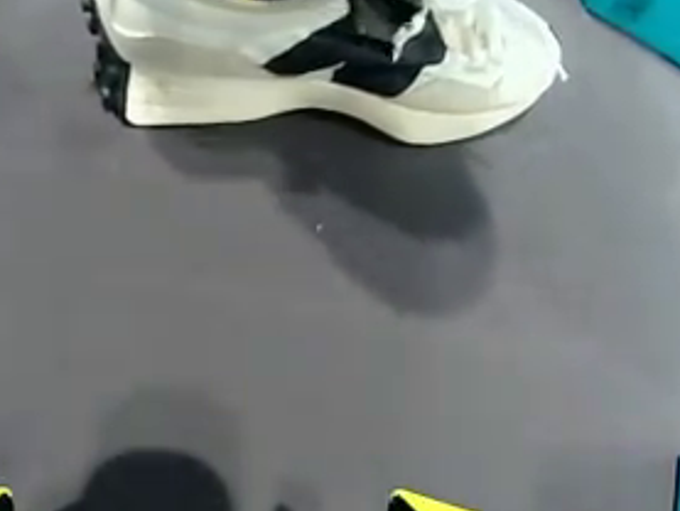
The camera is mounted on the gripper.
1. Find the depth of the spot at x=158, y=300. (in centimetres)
23 cm
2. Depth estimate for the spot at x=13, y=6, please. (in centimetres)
27 cm
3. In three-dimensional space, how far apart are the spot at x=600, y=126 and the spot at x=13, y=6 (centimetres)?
44 cm
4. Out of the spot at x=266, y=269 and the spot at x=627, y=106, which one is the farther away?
The spot at x=627, y=106
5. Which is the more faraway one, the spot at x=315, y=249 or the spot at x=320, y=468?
The spot at x=315, y=249
